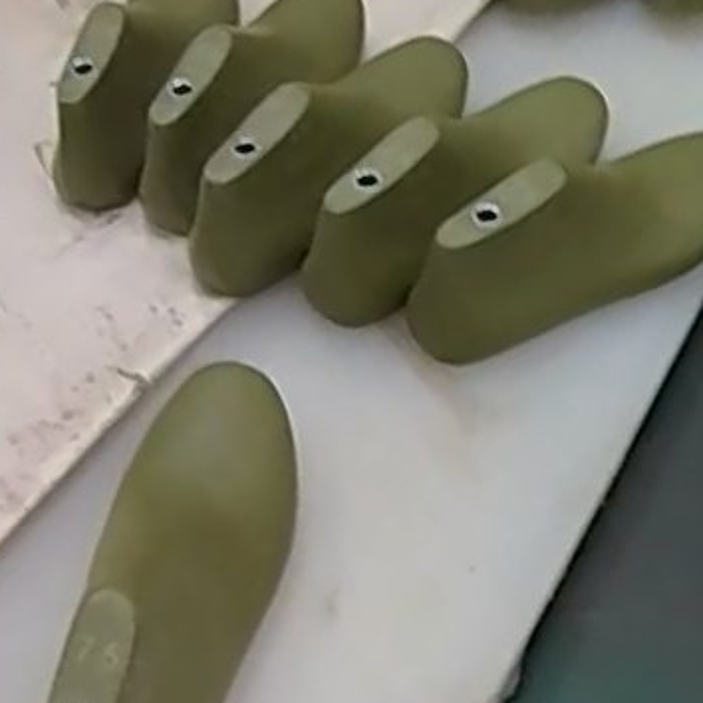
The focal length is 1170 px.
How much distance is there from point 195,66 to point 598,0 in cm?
35.9

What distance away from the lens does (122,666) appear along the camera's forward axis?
0.430 meters

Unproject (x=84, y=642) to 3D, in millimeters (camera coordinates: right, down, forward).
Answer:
(-97, 105, 430)

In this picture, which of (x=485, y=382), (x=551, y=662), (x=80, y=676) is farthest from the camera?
(x=485, y=382)

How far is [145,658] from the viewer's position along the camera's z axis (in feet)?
1.438

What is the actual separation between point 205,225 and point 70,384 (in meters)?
0.110

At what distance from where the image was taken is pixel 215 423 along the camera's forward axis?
1.832 ft

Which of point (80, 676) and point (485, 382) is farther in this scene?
point (485, 382)

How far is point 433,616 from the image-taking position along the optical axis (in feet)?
1.772

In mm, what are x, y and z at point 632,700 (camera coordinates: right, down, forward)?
(134, 165, 562)

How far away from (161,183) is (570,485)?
286mm

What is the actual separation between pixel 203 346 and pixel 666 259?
26.8cm

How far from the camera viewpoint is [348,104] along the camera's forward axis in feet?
2.154

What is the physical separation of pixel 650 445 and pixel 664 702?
0.146 m

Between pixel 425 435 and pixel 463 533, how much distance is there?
0.186 ft

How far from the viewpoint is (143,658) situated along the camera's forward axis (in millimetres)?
437

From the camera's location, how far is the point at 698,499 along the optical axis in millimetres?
633

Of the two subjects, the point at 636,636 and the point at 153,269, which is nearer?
the point at 636,636

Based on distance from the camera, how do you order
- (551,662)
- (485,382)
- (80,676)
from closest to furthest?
(80,676)
(551,662)
(485,382)

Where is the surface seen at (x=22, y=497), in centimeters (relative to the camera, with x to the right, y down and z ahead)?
(-15.7, 7.0, 56.5)

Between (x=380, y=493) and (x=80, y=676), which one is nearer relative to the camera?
(x=80, y=676)

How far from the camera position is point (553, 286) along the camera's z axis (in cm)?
63.2

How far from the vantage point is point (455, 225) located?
59.3 cm
